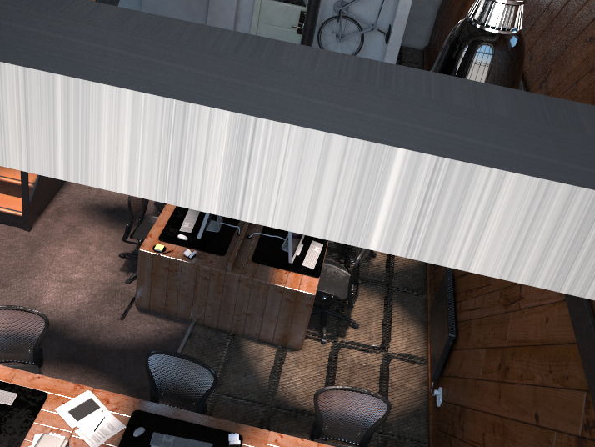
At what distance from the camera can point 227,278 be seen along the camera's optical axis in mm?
7034

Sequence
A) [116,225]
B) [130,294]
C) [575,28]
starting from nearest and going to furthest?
[575,28], [130,294], [116,225]

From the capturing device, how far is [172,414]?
553cm

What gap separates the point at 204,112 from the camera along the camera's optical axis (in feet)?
1.14

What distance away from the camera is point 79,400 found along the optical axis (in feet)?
18.0

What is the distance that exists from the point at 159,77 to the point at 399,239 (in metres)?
0.14

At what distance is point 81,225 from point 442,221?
27.5ft

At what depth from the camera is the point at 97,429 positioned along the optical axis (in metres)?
5.29

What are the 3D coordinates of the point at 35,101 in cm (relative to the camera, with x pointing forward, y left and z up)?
(36, 13, 6)

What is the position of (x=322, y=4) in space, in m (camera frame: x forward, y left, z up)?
(11.56, -0.40, 3.44)

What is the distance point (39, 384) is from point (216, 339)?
211 centimetres

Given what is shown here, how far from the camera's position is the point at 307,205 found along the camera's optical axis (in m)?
0.37

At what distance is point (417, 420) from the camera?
6.92 m

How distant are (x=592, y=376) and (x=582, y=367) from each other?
28 centimetres

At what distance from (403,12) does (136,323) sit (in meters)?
6.34

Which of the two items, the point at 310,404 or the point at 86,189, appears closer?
the point at 310,404

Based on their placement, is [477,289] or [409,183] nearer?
[409,183]

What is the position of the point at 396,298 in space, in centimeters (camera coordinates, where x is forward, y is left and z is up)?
(831, -110, -83)

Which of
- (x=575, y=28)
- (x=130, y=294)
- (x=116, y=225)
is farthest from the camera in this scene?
(x=116, y=225)

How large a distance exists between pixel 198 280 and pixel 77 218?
2163 millimetres

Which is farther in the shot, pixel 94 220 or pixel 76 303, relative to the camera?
pixel 94 220

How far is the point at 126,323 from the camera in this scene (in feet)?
23.7

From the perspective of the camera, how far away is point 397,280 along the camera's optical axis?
8.56m
